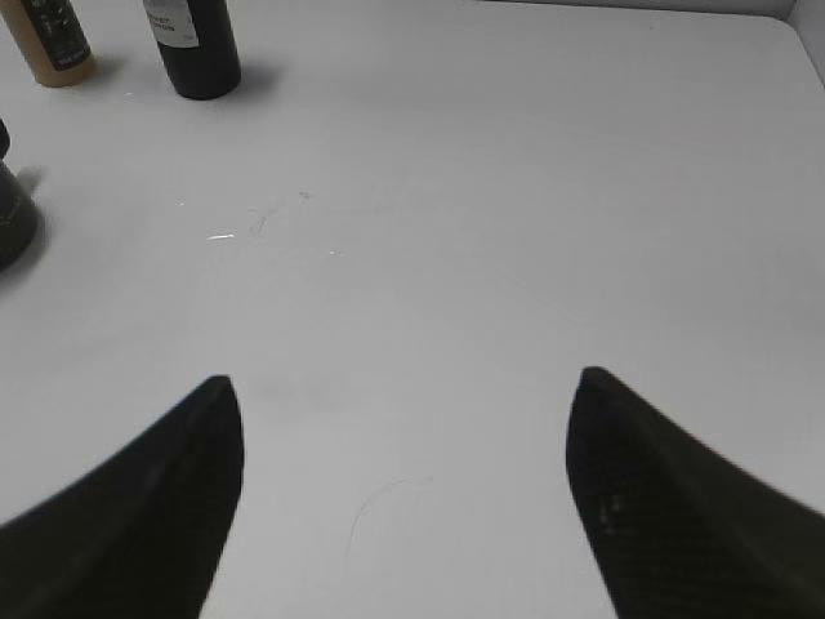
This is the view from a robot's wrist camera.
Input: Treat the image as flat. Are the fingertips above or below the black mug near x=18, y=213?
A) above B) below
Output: B)
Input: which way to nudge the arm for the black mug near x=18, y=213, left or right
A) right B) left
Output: B)
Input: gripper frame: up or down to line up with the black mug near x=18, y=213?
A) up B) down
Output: B)
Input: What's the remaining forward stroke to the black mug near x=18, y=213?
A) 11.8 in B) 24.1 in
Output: A)
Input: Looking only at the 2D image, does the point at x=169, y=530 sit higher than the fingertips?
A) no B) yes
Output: A)
